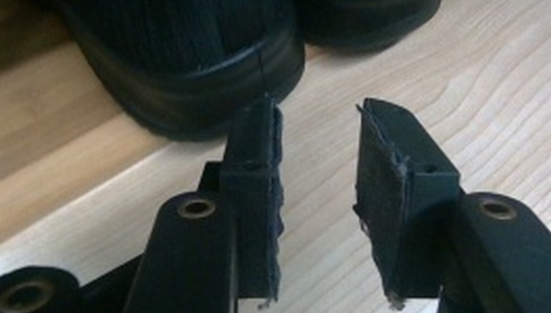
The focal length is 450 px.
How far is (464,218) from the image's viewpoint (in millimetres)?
70

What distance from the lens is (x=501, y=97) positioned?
22.4 cm

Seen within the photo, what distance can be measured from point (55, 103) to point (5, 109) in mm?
22

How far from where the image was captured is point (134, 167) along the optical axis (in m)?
0.20

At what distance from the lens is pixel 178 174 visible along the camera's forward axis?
203 millimetres

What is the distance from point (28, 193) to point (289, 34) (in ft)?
0.41

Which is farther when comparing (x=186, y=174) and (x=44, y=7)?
(x=44, y=7)

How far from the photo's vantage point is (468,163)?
208 mm

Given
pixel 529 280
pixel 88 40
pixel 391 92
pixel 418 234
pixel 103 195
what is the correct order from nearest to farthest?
pixel 529 280 → pixel 418 234 → pixel 88 40 → pixel 103 195 → pixel 391 92

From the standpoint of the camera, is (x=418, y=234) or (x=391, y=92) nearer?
(x=418, y=234)

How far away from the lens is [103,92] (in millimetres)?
214

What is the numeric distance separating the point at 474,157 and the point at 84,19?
0.584 ft

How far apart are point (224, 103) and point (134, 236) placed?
0.222 ft

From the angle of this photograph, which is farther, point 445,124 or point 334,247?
point 445,124

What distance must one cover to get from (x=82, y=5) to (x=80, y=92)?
0.06 m

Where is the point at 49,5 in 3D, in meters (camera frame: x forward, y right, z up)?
(0.223, -0.114, 0.076)

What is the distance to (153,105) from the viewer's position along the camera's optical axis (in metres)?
0.18

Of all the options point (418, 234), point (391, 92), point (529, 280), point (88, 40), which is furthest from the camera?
point (391, 92)

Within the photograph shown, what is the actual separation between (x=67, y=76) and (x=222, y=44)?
101mm

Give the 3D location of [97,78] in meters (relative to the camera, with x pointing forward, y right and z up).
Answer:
(0.217, -0.086, 0.038)

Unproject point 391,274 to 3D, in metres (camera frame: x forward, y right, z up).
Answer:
(0.084, 0.021, -0.021)

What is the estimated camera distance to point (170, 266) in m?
0.06

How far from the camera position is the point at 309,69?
0.23 m
